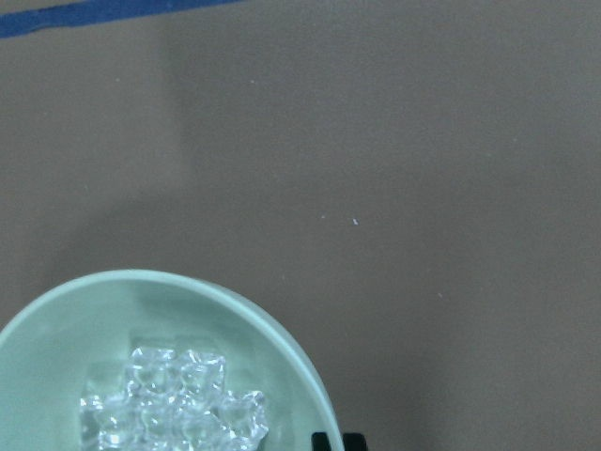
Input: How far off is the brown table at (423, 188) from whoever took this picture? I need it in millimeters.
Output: Around 182 millimeters.
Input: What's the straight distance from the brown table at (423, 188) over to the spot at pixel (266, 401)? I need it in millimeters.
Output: That's roughly 110 millimeters.
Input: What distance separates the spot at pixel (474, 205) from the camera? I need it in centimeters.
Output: 18 centimeters or so.
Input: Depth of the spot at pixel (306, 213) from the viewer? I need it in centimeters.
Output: 19 centimeters from the camera.
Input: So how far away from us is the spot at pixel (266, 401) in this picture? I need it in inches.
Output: About 7 inches.
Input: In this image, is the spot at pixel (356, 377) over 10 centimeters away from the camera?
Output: Yes
